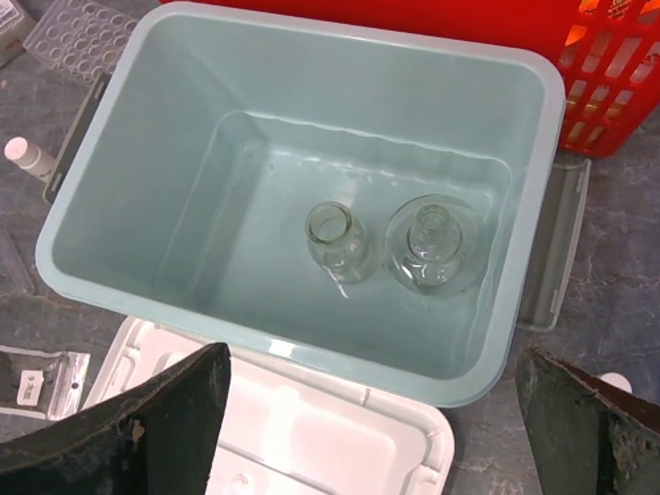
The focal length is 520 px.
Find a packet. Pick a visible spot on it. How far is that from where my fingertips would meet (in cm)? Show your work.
Where the fingertips would meet: at (370, 355), depth ~ 14.9 cm
Packet: at (31, 384), depth ~ 44.9 cm
Ahead = object depth - fingertip depth = 44.9 - 14.9 = 30.0 cm
Right of the fingertips ~ -30.1 cm
Down from the fingertips ~ 6.1 cm
Distance = sqrt(ahead**2 + right**2 + down**2) = sqrt(30.0**2 + (-30.1)**2 + 6.1**2) = 42.9 cm
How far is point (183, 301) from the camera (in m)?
0.436
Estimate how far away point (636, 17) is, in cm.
27.1
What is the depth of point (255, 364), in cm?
42.5
